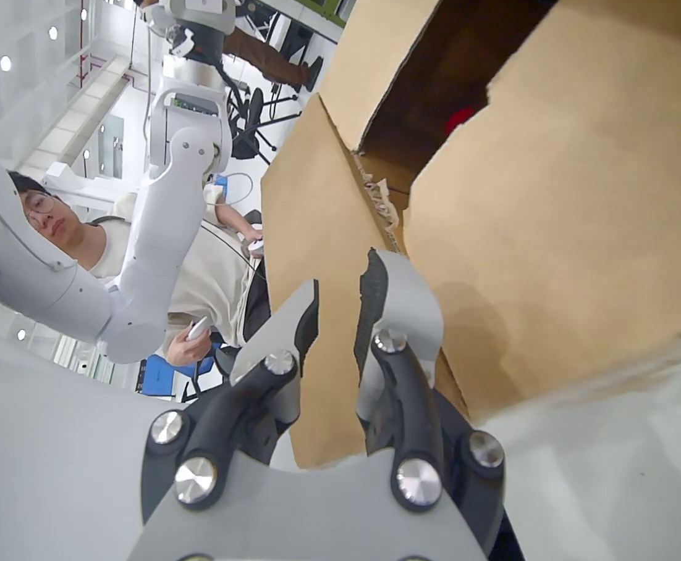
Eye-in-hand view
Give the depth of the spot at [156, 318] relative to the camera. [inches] Roughly 17.2 inches
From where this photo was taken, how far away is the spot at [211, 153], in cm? Roughly 35.8 centimetres
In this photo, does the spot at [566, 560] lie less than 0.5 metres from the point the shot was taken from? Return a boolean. True
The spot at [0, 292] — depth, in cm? Roughly 28.0 centimetres
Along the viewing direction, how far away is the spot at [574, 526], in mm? Roughly 197 millimetres
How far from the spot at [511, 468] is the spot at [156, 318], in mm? Roughly 484 millimetres
